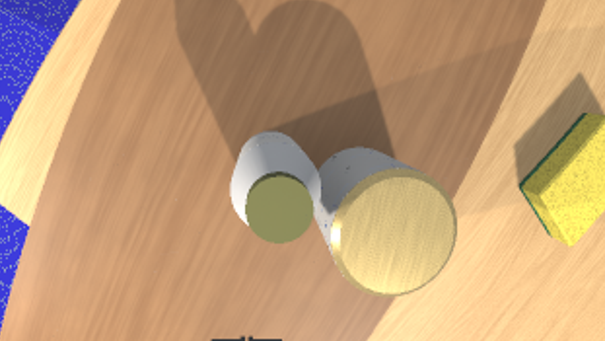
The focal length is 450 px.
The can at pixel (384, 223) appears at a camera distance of 0.24 metres.
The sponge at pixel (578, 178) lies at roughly 0.33 metres from the camera.
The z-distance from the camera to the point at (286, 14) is 0.32 metres.
